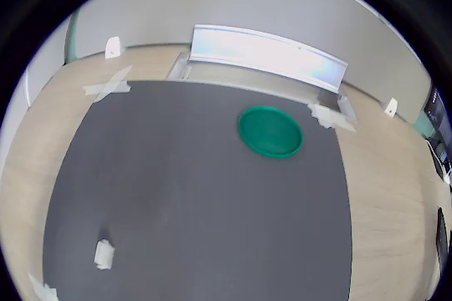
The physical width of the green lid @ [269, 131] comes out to 0.088 metres.
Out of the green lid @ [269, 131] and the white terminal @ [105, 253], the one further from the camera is the green lid.
